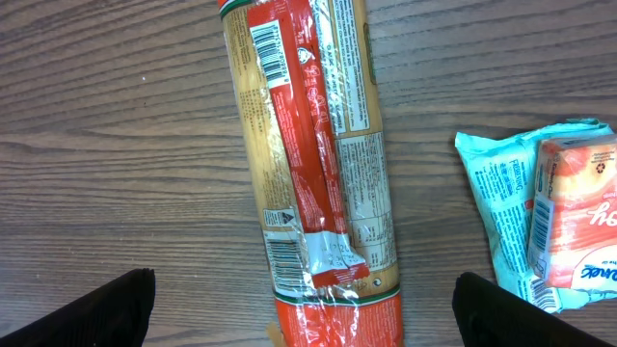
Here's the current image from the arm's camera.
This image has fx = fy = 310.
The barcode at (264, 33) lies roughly 13 centimeters from the fingertips.
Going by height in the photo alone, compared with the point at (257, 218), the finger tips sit lower.
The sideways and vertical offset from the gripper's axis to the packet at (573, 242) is 13 centimeters to the right and 2 centimeters down.
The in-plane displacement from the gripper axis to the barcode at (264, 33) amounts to 2 centimeters to the left and 7 centimeters up.
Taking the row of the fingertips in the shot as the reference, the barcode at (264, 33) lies above it.
